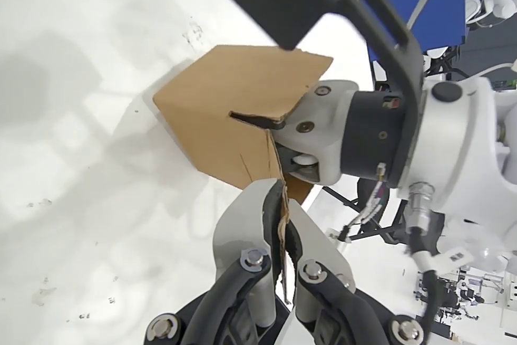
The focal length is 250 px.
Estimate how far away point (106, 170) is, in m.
0.19
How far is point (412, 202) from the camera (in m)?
0.14
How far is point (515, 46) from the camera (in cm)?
393.7
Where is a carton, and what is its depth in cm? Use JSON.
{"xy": [224, 125], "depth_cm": 16.6}
